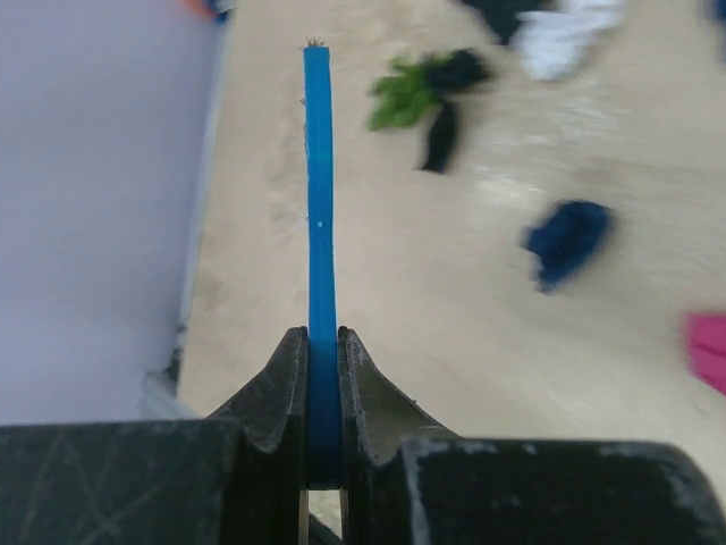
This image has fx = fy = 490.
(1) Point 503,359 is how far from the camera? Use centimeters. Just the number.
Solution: 33.6
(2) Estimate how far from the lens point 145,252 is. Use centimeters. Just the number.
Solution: 56.7
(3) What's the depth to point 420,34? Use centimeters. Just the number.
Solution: 37.0
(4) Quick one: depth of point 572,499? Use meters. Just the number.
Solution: 0.033
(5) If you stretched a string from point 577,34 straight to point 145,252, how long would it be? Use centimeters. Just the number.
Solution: 48.3
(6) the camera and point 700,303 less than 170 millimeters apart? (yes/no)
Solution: no
